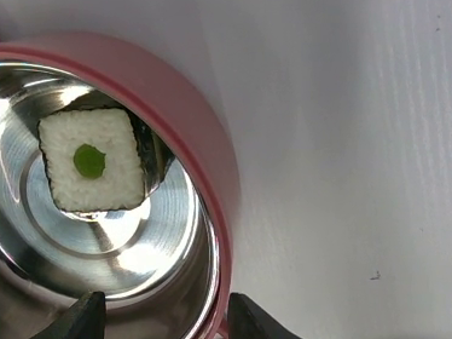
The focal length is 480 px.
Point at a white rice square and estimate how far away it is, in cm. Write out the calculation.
Position in the image: (105, 130)
Opposite edges: (88, 111), (95, 211)
Span in pixels = √((95 − 88)² + (211 − 111)²) = 100 px
Real span ≈ 4.0 cm
Distance = focal length × real span / span in pixels = 480 × 4.0 / 100 = 19.2 cm
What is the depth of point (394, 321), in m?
0.23
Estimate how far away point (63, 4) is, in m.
0.19
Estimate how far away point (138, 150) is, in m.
0.18
